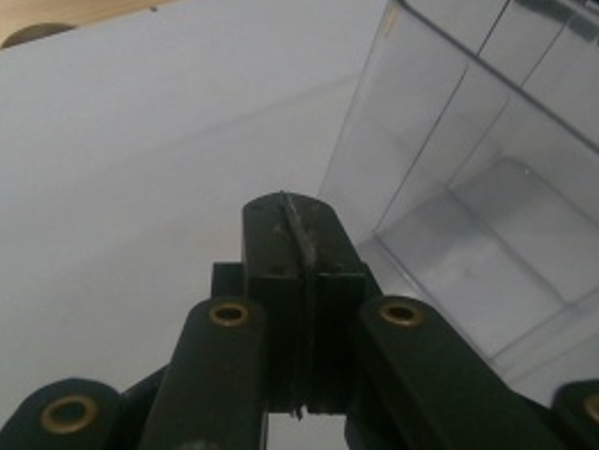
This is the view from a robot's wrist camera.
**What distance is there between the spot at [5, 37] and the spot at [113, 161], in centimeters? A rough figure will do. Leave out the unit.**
12

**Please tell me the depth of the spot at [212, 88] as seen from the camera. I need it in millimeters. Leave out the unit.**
217

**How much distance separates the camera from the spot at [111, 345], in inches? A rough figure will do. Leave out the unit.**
6

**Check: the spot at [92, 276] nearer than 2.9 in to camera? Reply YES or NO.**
NO

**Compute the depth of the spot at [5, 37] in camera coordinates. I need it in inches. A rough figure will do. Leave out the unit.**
9

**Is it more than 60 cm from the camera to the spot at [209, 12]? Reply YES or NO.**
NO

